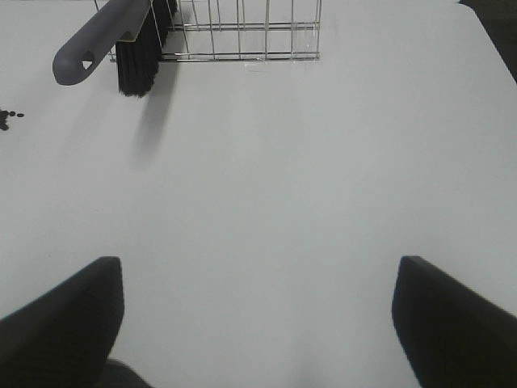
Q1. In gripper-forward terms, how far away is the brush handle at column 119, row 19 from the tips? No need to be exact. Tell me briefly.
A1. Around 37 cm to go.

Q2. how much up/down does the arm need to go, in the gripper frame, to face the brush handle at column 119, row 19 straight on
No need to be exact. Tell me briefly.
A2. Target offset 8 cm up.

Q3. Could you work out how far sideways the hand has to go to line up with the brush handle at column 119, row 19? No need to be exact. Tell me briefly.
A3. Something like 14 cm left.

